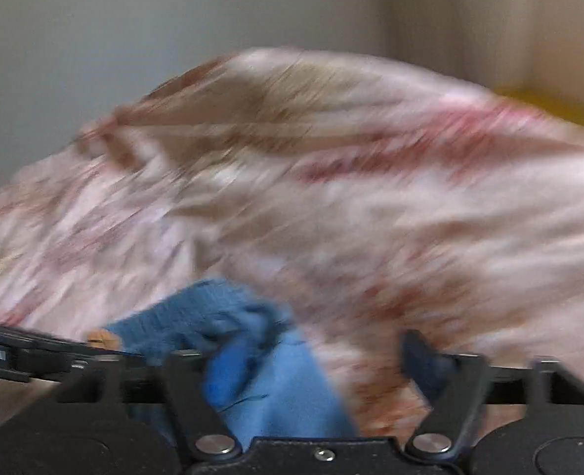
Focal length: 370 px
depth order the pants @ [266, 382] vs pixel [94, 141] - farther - Pixel [94, 141].
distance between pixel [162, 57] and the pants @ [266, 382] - 1.8 m.
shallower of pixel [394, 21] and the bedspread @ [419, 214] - The bedspread @ [419, 214].
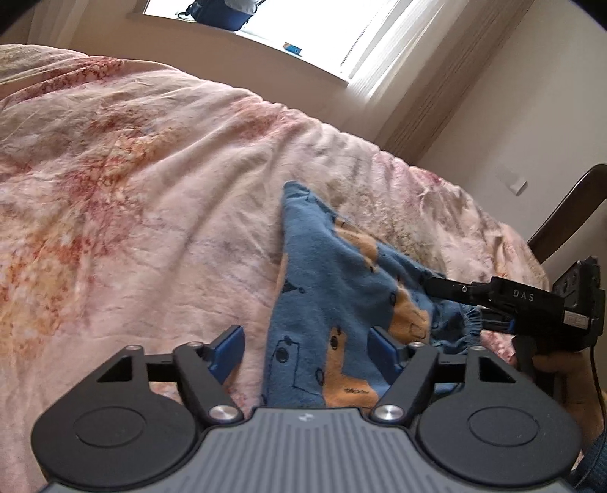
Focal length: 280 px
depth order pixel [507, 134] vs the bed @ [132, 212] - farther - Pixel [507, 134].
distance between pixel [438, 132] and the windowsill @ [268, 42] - 1.1 m.
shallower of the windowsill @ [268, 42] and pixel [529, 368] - Pixel [529, 368].
